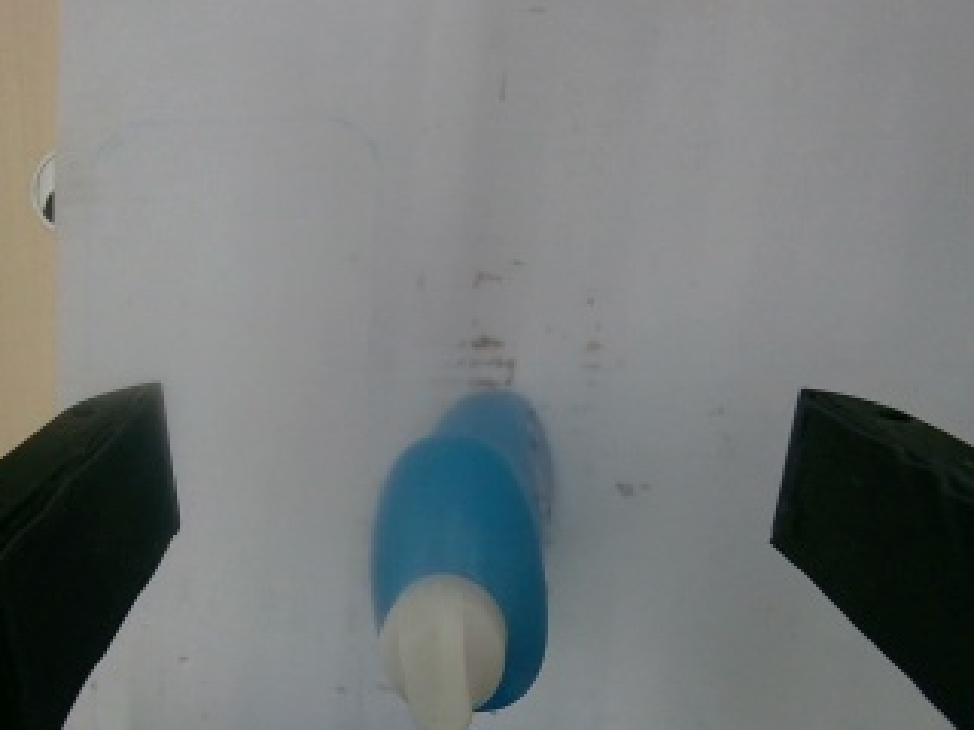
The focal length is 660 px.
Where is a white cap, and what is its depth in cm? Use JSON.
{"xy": [442, 640], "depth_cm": 16.2}
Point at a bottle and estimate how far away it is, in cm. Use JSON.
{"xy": [461, 591], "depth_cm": 17.1}
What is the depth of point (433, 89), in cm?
34.3
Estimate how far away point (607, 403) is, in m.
0.335
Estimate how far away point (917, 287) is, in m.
0.302
